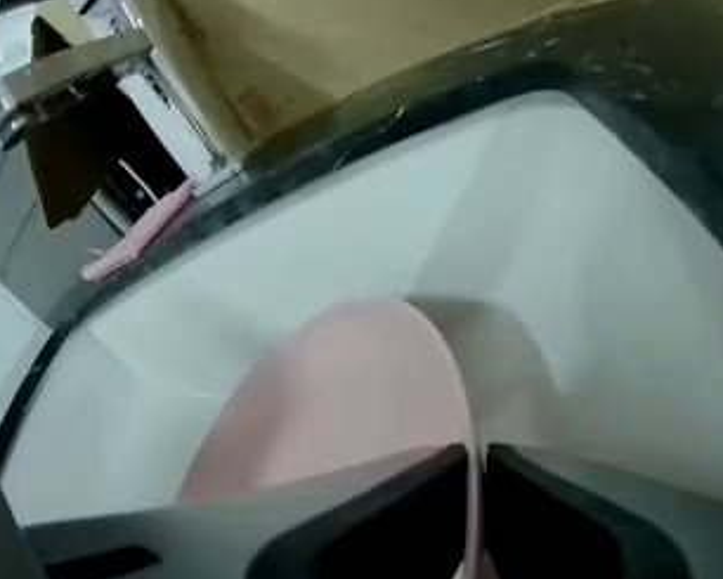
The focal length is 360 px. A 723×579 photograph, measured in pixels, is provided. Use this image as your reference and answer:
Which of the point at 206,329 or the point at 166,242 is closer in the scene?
the point at 166,242

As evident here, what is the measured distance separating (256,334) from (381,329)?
13.1 centimetres

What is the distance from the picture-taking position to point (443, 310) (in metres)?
0.206

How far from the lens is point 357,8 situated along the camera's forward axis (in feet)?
0.655

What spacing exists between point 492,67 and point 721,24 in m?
0.102

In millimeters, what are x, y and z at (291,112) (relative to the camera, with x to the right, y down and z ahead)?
(-59, -134, 267)

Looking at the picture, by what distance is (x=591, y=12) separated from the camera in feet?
0.463

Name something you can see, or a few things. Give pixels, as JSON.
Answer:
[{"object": "plate", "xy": [329, 402]}]

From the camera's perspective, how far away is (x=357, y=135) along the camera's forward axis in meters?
0.163

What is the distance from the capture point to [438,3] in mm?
187

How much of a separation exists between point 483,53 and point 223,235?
0.181m

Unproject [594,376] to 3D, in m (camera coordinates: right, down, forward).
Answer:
(0.101, 0.041, 0.133)

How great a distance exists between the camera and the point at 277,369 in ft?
0.780

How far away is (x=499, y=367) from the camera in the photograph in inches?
6.80

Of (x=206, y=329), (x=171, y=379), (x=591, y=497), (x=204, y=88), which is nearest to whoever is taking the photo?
(x=591, y=497)

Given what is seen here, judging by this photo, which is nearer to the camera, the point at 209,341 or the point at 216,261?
the point at 216,261

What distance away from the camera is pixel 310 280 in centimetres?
22.6
